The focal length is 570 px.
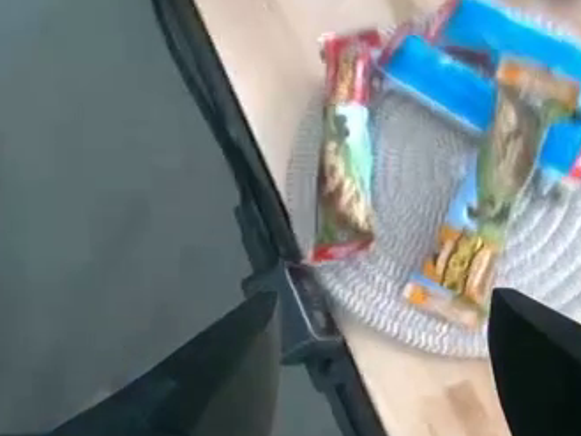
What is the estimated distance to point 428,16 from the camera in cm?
33.1

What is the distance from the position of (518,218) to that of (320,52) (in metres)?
0.148

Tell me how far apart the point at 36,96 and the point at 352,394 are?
149.0 centimetres

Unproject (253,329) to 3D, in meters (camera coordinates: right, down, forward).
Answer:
(-0.005, 0.017, 0.087)

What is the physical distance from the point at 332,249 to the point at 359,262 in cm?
2.0

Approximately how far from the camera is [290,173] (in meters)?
0.342

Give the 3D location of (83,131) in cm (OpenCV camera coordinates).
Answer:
(-51.4, -21.8, 146.8)

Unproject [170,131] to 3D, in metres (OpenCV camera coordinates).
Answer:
(-0.282, -0.206, 1.380)

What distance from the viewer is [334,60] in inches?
12.75

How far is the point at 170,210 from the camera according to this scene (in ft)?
4.380

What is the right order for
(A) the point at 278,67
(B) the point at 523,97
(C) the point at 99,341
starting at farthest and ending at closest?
(C) the point at 99,341 → (A) the point at 278,67 → (B) the point at 523,97

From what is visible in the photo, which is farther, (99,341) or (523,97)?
(99,341)

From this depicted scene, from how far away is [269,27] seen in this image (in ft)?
1.237

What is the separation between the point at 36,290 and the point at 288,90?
1.234 m

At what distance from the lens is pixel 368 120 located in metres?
0.317

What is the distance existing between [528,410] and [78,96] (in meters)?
1.566

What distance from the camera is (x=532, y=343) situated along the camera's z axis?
82mm

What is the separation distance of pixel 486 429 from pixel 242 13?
296 mm

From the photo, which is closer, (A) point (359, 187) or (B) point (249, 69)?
(A) point (359, 187)

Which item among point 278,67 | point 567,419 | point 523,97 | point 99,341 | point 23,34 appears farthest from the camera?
point 23,34

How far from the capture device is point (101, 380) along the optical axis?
1283mm

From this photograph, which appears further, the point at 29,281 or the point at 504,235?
the point at 29,281

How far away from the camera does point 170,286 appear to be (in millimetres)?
1290
